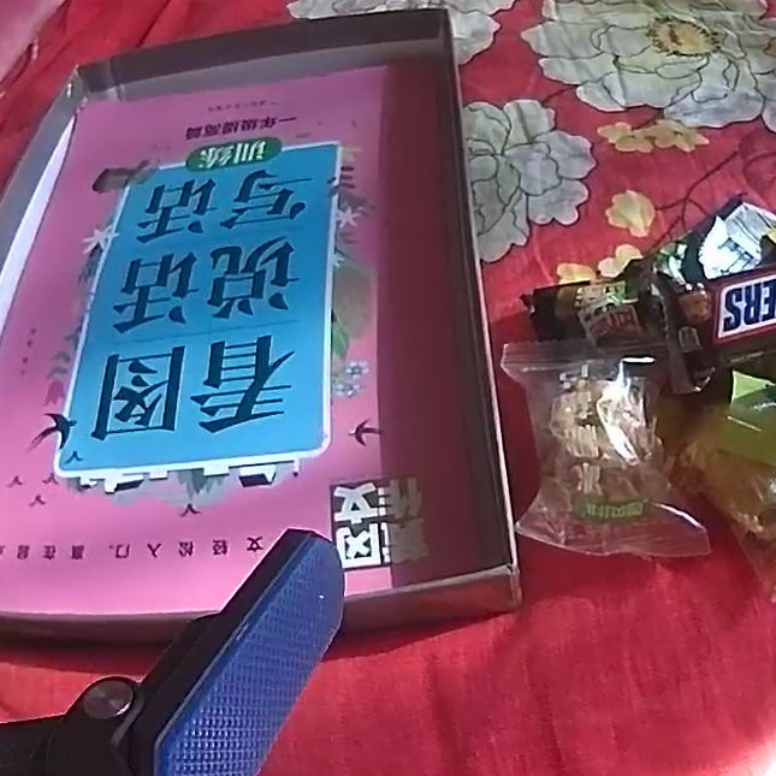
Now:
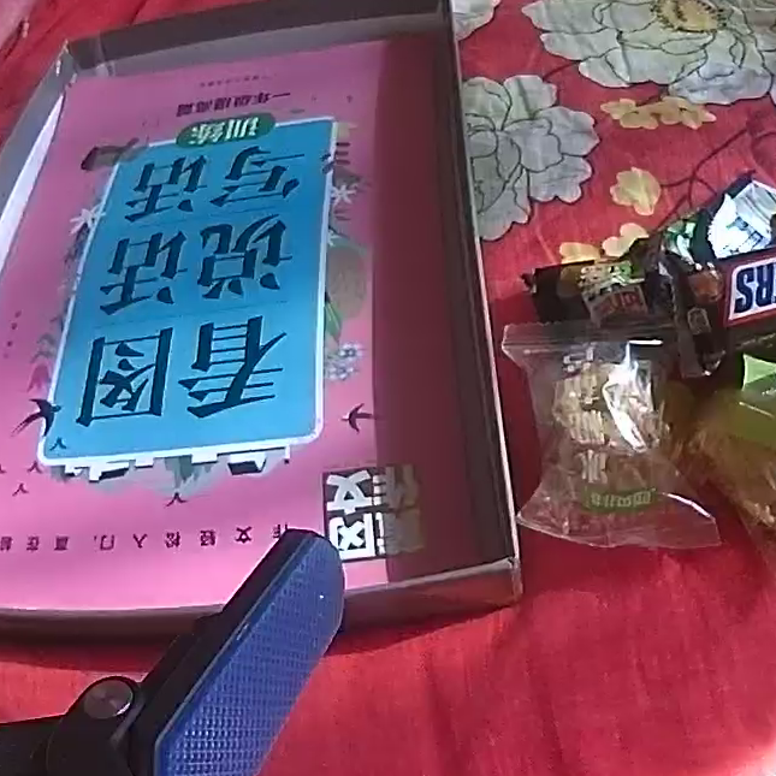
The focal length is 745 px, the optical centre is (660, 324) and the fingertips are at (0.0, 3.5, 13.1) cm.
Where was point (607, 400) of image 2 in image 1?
[600, 416]
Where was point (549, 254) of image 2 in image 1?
[546, 275]
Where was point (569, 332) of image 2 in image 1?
[565, 351]
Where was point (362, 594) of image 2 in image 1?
[364, 599]
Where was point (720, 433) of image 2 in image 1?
[709, 447]
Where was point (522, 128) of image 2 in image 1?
[521, 152]
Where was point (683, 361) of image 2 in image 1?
[675, 378]
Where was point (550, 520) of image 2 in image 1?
[547, 529]
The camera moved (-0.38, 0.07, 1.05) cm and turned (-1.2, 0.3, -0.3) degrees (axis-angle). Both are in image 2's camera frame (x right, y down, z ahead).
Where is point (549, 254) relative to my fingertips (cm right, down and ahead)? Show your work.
Match in image 1: (546, 275)
Lens distortion: small
With the camera's turn undone = (546, 275) rotated by (1.2, -0.3, 0.3) degrees = (542, 259)
Shift in x = 542 - 549 = -7 px, too small to triangulate
Estimated depth ≈ 28.1 cm
Right of the camera = (x - centre x) · depth / focal length = (549 - 660) · 28.1 / 745 = -4.2 cm
Down from the camera = (y - centre y) · depth / focal length = (254 - 324) · 28.1 / 745 = -2.6 cm
From the fingertips = (right, down, depth) - fingertips = (-4.2, -2.6, 28.1) - (0.0, 3.5, 13.1) = (-4.2, -6.1, 15.0) cm
Would the fingertips close on that exact spot? no
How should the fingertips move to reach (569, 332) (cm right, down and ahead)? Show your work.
Match in image 1: (565, 351)
Lens distortion: small
With the camera's turn undone = (565, 351) rotated by (1.2, -0.3, 0.3) degrees = (561, 335)
Shift in x = 561 - 569 = -8 px, too small to triangulate
Estimated depth ≈ 23.6 cm
Right of the camera = (x - centre x) · depth / focal length = (569 - 660) · 23.6 / 745 = -2.9 cm
Down from the camera = (y - centre y) · depth / focal length = (332 - 324) · 23.6 / 745 = 0.3 cm
From the fingertips = (right, down, depth) - fingertips = (-2.9, 0.3, 23.6) - (0.0, 3.5, 13.1) = (-2.9, -3.2, 10.5) cm
Would the fingertips close on that exact spot? no
